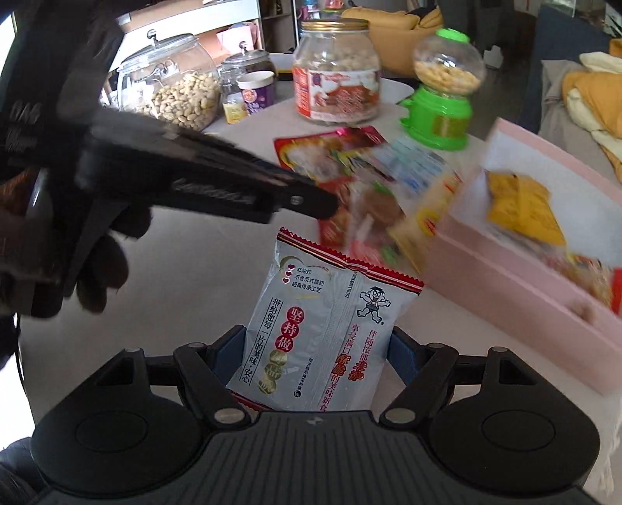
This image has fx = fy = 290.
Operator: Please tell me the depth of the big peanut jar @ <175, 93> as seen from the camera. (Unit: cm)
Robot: 56.4 centimeters
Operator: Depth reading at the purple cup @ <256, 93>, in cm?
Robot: 52.8 centimeters
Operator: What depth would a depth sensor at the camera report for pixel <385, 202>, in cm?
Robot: 22.1 centimeters
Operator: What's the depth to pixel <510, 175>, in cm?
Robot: 24.1 centimeters
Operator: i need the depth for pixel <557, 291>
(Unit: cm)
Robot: 12.5 centimeters
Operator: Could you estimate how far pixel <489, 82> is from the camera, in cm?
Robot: 199.1 centimeters
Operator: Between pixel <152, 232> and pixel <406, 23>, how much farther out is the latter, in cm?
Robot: 80.2 centimeters
